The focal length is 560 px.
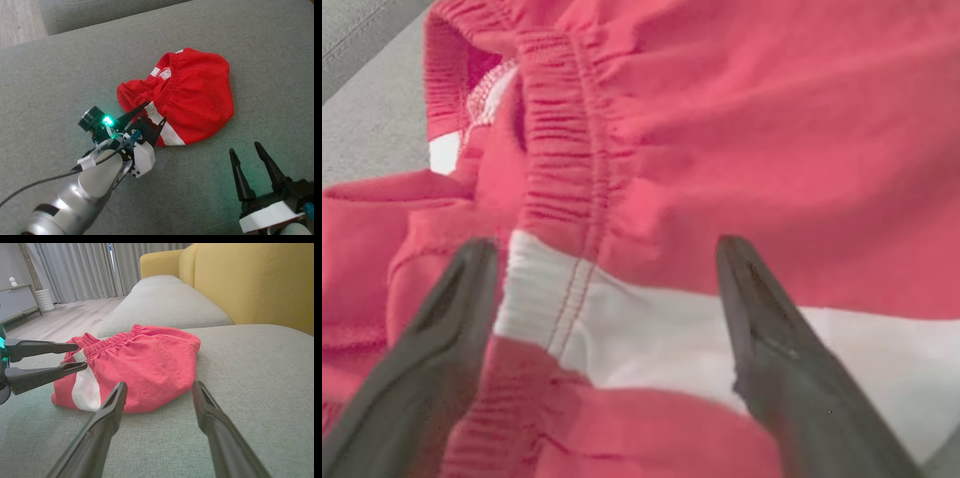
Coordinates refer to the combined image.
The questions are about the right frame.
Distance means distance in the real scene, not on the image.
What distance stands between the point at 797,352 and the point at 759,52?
0.299ft

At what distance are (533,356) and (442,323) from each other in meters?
0.03

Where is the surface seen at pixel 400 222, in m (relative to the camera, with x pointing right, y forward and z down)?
(-0.054, 0.123, -0.004)

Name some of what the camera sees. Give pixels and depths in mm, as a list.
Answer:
- garment [787,117]: 130 mm

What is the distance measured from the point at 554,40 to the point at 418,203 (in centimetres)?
5.5

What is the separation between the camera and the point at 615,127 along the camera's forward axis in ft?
0.42

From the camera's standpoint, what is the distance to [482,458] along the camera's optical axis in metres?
0.11

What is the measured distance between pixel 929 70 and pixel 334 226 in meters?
0.14

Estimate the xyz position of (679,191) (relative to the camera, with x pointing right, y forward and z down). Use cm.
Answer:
(0.8, 11.9, -1.0)

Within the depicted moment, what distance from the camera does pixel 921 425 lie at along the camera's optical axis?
0.11 meters

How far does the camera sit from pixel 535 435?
4.46 inches

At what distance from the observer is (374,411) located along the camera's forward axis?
69 millimetres

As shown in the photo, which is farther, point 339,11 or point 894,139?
point 339,11

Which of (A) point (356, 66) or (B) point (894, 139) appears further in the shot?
(A) point (356, 66)

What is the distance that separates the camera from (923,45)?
0.14 meters

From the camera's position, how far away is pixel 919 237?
0.13m

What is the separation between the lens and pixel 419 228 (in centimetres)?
11.8

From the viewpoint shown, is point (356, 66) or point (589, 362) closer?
point (589, 362)
